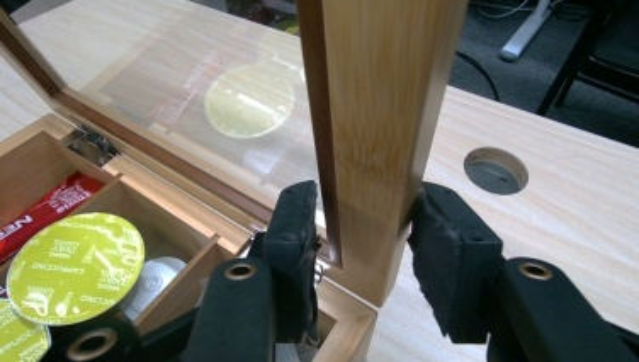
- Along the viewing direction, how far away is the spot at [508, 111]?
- Roughly 13.1 inches.
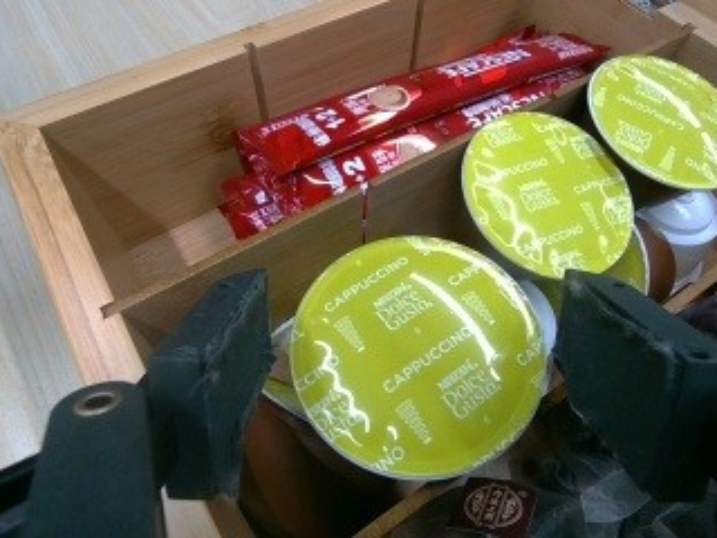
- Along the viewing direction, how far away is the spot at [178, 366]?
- Roughly 2.5 inches.
